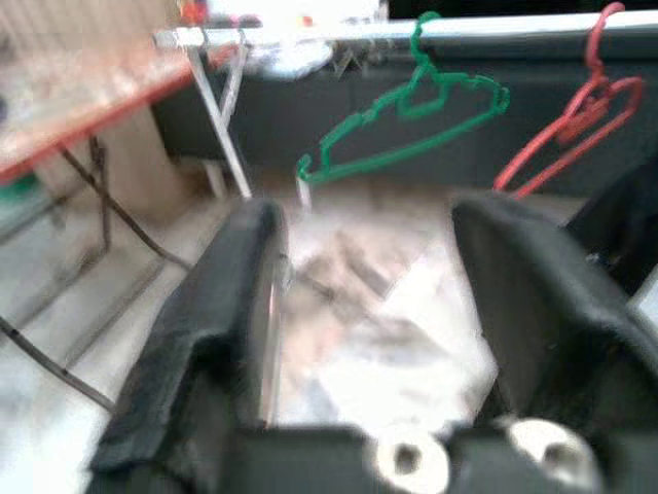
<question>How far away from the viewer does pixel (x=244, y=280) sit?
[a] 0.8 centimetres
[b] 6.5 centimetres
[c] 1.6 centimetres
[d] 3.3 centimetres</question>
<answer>b</answer>
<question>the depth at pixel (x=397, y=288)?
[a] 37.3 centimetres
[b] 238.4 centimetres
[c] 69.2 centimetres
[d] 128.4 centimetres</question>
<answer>d</answer>
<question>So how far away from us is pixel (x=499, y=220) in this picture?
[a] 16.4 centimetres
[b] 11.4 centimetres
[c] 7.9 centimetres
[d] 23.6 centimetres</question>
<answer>c</answer>
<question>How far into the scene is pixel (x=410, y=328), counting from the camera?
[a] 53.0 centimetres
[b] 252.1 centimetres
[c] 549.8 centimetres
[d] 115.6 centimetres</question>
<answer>d</answer>
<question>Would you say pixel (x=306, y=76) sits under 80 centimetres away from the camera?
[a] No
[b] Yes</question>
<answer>a</answer>
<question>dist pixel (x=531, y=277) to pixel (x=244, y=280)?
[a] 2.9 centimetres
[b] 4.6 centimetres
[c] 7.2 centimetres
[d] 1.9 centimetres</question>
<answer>b</answer>
